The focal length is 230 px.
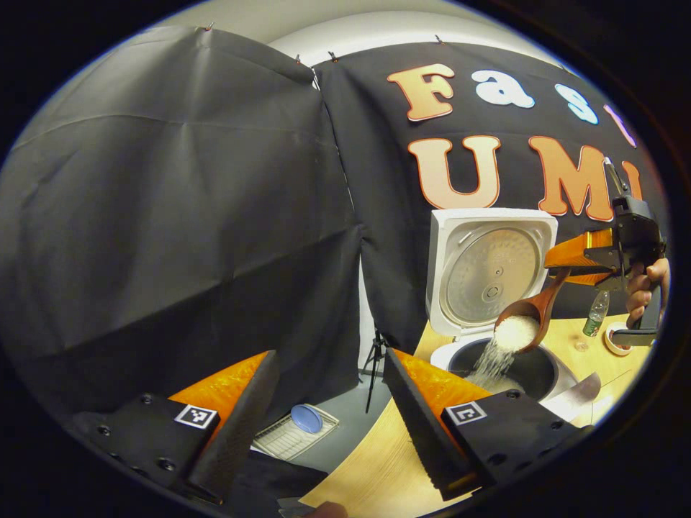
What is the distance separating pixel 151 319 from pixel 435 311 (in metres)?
0.475

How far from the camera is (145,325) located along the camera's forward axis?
25.9cm

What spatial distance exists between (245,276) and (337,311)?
1.702 feet

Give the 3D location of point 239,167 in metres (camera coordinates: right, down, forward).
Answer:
(-0.235, -0.236, 0.442)

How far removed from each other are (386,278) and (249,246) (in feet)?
2.269

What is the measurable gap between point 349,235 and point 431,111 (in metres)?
0.665

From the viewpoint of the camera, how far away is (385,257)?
3.263 feet

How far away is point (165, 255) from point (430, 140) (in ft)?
2.914

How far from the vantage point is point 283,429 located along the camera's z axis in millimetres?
893

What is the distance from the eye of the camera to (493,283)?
0.323 meters

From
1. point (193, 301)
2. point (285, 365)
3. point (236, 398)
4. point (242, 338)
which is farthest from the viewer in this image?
point (285, 365)

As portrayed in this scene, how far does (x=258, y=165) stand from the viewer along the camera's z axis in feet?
1.620

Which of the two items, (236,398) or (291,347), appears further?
(291,347)

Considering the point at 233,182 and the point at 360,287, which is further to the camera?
the point at 360,287

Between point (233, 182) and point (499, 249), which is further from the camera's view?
point (233, 182)

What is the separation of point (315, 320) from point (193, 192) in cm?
59.4

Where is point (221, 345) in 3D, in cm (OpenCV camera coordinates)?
(-26.1, 21.2, 40.7)

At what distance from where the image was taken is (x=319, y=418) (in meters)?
0.918

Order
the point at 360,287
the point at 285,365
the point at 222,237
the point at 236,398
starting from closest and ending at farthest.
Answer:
the point at 236,398
the point at 222,237
the point at 285,365
the point at 360,287

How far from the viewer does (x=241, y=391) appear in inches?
3.29

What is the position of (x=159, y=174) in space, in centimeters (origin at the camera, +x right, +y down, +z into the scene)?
(-32.8, -17.6, 28.5)

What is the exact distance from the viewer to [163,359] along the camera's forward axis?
28.8 cm

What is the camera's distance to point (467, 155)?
2.109 feet
